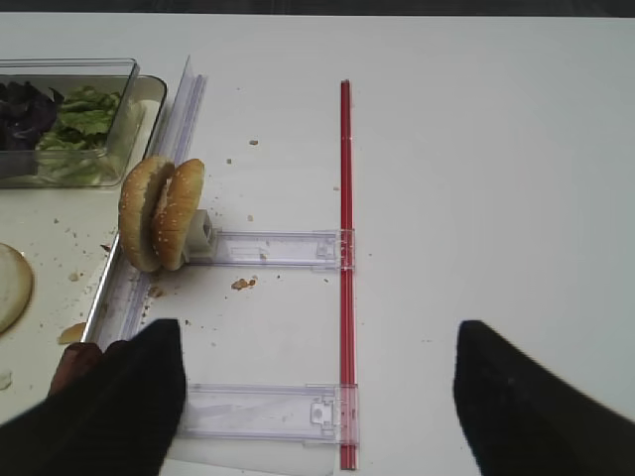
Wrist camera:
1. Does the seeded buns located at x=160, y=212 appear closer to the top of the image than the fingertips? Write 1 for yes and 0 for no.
1.
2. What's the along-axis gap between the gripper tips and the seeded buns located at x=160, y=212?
22.3 cm.
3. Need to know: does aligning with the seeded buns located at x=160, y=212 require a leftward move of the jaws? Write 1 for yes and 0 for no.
1
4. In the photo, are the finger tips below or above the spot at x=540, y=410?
Above.
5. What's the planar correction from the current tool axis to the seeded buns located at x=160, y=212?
11.1 cm left and 4.5 cm down.
